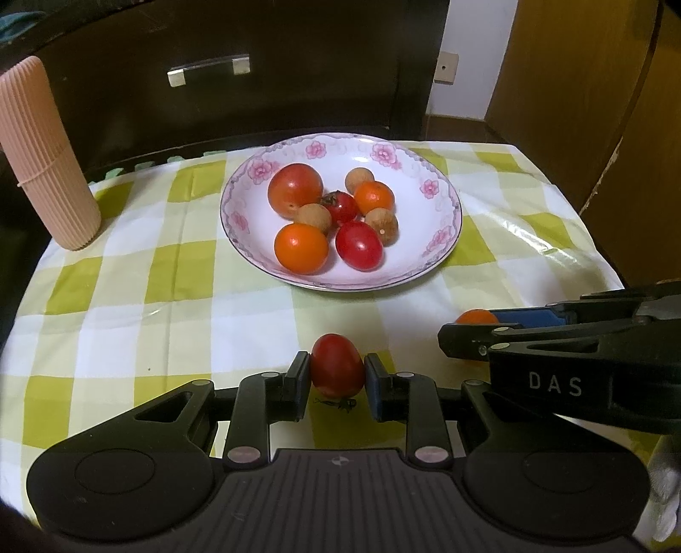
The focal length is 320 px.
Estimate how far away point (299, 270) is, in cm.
20.1
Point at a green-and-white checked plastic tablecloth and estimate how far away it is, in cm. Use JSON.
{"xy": [141, 297], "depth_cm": 20.7}
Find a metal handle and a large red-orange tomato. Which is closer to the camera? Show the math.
Metal handle: pixel (208, 70), depth ≈ 26.0 cm
Large red-orange tomato: pixel (295, 188), depth ≈ 22.4 cm
Compare the depths: 22.4 < 26.0
Closer to the camera: large red-orange tomato
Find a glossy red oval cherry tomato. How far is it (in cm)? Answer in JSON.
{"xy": [337, 364], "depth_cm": 14.2}
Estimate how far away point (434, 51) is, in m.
0.305
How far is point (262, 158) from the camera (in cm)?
26.0
